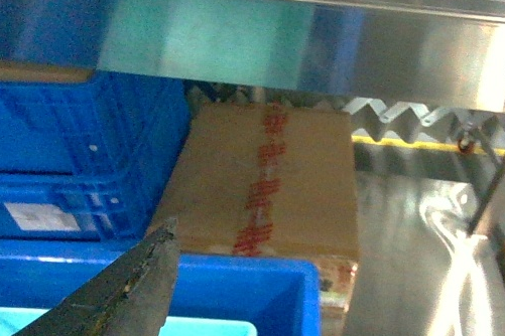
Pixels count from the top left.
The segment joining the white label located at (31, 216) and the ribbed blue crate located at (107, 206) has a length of 13.6 centimeters.
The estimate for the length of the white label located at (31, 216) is 9.7 centimeters.
